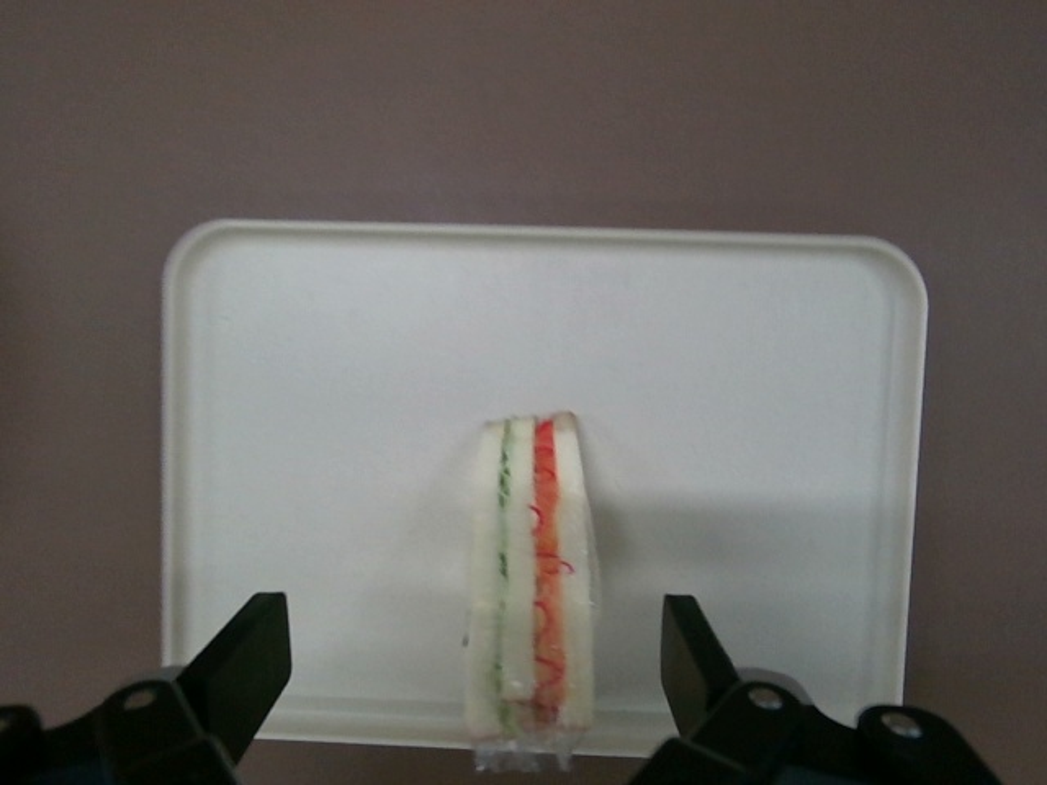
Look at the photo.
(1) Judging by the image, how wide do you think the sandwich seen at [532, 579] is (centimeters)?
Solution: I'd estimate 5.3 cm.
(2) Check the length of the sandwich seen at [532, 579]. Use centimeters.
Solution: It's 14.7 cm long.
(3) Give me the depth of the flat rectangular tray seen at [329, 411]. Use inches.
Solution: It's 12.8 in away.
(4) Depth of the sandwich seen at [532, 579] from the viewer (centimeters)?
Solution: The depth is 25.7 cm.
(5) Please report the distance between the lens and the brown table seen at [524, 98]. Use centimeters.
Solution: The camera is 31.6 cm from the brown table seen at [524, 98].
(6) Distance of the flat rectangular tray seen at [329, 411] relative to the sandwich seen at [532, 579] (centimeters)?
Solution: The distance is about 14.0 cm.
